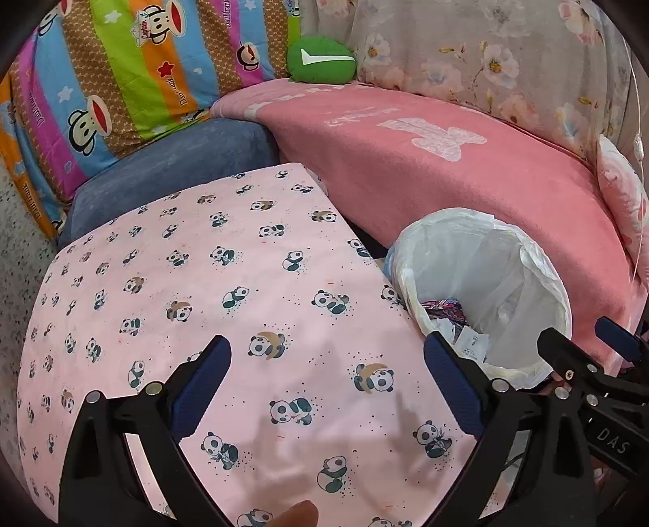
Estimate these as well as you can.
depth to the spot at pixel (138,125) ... 65.1cm
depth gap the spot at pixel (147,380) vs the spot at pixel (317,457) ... 3.5cm
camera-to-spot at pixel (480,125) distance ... 58.8cm
